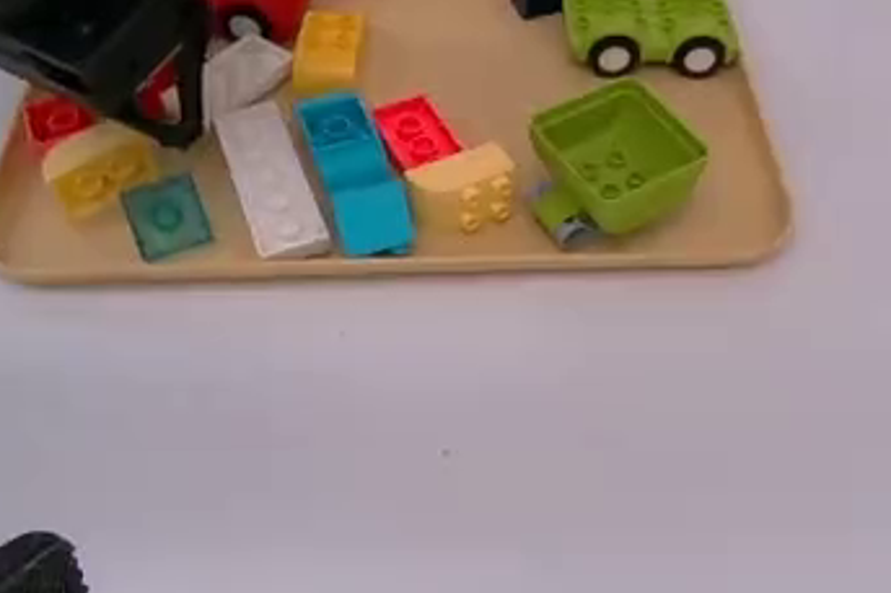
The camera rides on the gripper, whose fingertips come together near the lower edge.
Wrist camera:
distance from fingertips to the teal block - 16 in
